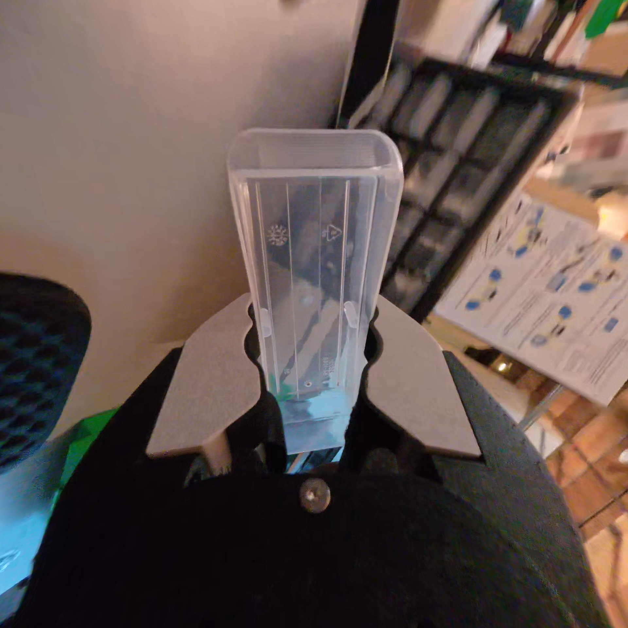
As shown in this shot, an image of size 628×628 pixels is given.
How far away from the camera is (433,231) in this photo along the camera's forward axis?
10.89 inches

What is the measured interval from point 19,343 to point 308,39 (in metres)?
0.326

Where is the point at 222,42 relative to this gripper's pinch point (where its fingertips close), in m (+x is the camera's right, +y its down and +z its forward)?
(-0.063, -0.180, 0.038)

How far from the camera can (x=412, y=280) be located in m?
0.285

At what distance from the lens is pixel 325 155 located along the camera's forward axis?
81 millimetres

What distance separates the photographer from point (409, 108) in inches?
11.09

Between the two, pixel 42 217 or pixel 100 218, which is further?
pixel 100 218

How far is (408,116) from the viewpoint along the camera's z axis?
283mm

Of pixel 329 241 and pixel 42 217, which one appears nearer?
pixel 329 241

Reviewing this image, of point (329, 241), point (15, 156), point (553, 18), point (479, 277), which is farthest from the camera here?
point (553, 18)

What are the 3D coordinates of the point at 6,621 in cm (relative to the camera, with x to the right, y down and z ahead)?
(-52.7, 52.7, 45.2)

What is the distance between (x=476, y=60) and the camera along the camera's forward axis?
1.801 feet

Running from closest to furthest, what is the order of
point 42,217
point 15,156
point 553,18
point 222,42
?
1. point 15,156
2. point 42,217
3. point 222,42
4. point 553,18

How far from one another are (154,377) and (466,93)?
35.7 cm

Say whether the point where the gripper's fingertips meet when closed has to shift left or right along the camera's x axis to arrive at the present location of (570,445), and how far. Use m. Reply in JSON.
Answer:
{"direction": "right", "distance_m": 3.233}

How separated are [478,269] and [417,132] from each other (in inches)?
14.74

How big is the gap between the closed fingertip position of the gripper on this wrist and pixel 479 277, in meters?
0.540

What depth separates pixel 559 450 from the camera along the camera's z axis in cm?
339.1

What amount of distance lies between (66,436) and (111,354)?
0.102 metres

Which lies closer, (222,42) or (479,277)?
(222,42)

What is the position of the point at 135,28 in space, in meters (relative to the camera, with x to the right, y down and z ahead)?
(-0.099, -0.159, 0.147)

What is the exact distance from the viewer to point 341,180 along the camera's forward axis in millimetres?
84

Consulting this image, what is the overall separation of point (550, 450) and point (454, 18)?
541.8 centimetres

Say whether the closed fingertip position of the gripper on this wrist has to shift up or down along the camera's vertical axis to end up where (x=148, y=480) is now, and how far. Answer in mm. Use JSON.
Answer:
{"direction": "down", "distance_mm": 43}

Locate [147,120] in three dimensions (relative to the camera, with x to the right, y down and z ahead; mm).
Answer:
(-110, -128, 174)

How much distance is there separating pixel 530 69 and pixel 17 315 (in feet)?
6.225

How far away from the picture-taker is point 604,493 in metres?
2.881
